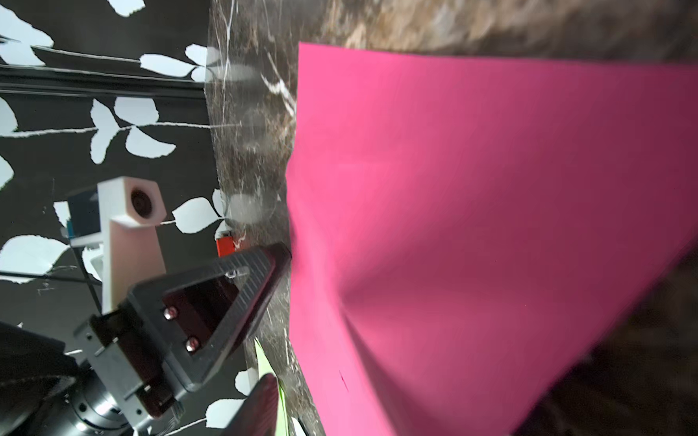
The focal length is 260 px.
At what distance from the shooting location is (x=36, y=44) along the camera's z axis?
0.401m

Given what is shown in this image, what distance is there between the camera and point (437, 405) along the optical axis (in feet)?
0.246

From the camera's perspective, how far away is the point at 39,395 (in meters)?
0.143

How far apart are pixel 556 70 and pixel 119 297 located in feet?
0.719

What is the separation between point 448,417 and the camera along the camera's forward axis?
7.2cm

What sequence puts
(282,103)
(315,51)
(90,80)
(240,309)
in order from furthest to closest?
(90,80) > (282,103) > (240,309) > (315,51)

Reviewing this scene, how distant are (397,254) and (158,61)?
626 mm

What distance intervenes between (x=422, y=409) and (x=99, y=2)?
55.8 cm

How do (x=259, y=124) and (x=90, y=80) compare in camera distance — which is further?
(x=90, y=80)

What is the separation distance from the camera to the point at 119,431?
0.494 feet

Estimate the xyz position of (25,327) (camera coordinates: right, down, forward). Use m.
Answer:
(-0.613, 0.192, 0.457)

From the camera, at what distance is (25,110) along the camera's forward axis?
0.465 m

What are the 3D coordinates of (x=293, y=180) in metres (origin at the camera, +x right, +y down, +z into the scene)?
(-0.035, -0.022, 0.164)

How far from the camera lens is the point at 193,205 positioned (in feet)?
1.973

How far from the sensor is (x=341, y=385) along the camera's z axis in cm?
13.5

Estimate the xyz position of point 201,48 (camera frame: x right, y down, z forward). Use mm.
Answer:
(-268, -285, 478)

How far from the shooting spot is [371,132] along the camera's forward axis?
92mm

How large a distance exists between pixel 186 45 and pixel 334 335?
0.547 meters

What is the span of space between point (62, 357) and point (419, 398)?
21.9cm

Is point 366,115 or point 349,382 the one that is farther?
point 349,382

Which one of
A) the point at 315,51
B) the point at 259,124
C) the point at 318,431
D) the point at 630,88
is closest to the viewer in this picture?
the point at 630,88

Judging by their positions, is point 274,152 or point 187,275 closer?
point 187,275

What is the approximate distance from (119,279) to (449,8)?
0.681ft
